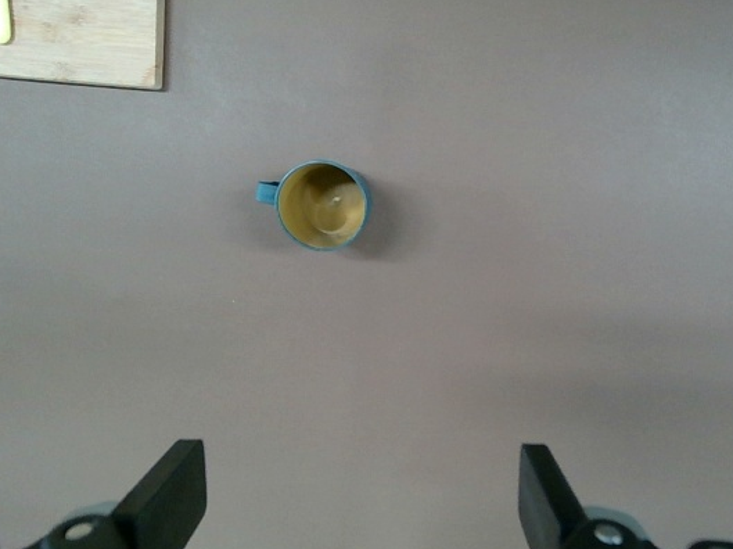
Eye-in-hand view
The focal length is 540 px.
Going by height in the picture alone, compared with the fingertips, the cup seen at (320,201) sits higher.
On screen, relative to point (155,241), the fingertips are lower.
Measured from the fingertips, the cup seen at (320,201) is 438 mm away.
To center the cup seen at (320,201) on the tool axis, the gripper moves 73 mm left and 74 mm up.
